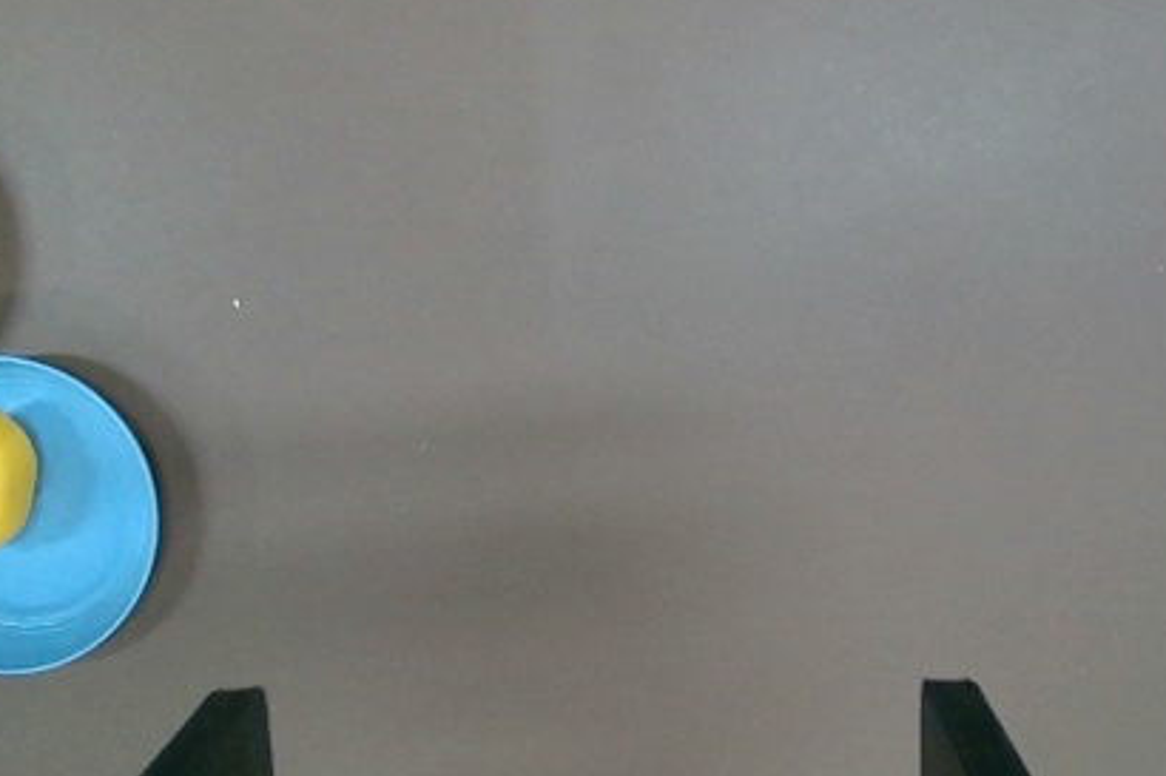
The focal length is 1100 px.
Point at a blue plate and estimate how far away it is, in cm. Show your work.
Position in the image: (15, 609)
Edges: (1, 356), (1, 672)
Apparent size = 672 - 356 = 316 px
Physical size ≈ 19.6 cm
Distance from the camera = focal length × physical size / apparent size = 1100 × 19.6 / 316 = 68.2 cm
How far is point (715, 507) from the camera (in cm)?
66.9
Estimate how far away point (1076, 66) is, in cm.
64.1
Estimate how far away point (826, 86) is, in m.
0.65
